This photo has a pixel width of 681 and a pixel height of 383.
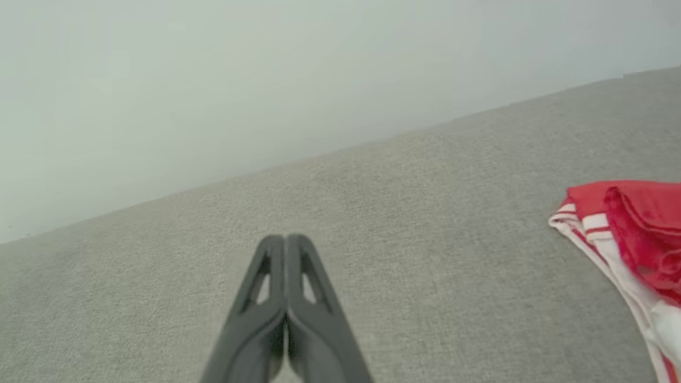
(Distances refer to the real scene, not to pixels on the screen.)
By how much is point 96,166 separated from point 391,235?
60.4cm

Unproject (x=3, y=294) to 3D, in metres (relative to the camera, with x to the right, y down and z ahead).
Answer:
(-0.360, 0.109, 0.407)

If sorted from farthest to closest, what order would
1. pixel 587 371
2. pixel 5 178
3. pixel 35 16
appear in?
pixel 5 178 > pixel 35 16 > pixel 587 371

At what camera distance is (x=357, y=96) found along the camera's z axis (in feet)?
2.104

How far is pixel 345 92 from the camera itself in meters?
0.638

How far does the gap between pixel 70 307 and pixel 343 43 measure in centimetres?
46.1

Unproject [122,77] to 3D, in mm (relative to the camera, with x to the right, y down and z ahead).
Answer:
(-326, -172, 621)

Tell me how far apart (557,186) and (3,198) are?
899mm

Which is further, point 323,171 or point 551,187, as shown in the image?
point 323,171

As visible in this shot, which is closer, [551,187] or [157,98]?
[551,187]

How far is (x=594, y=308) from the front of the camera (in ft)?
0.777

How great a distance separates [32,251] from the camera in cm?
49.2

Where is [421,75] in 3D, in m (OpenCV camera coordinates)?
(0.108, -0.159, 0.626)

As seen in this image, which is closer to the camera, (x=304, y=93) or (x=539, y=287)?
(x=539, y=287)

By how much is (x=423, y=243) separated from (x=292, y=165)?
22.3 cm

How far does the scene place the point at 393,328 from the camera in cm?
25.2

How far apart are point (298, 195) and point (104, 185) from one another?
0.492 m

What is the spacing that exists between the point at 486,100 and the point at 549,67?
0.085m

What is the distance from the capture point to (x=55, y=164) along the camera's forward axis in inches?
27.68

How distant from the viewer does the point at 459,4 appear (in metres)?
0.579

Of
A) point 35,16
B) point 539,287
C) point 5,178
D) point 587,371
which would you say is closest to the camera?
point 587,371

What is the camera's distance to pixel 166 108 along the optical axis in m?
0.647

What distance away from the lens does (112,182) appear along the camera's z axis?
0.721m
